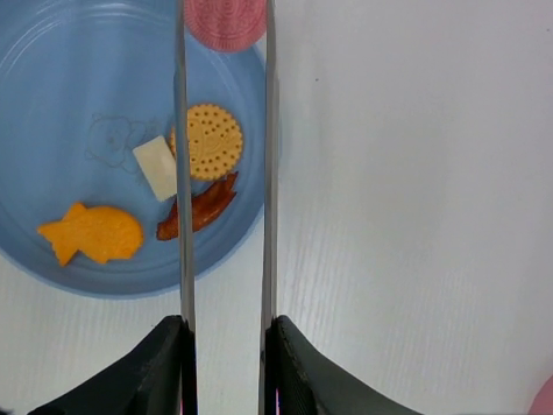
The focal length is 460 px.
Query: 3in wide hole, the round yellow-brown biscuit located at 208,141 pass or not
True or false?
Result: true
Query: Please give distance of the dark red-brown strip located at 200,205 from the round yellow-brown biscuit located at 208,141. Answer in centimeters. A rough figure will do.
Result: Somewhere around 4cm.
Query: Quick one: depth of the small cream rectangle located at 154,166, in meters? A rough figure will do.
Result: Its depth is about 0.28m.
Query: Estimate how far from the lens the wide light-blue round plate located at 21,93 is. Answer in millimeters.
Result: It's roughly 277mm from the lens.
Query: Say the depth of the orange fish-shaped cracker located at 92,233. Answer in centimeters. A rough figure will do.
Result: Estimated at 28cm.
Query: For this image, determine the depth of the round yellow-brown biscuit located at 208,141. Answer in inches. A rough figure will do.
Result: It's roughly 11in from the lens.
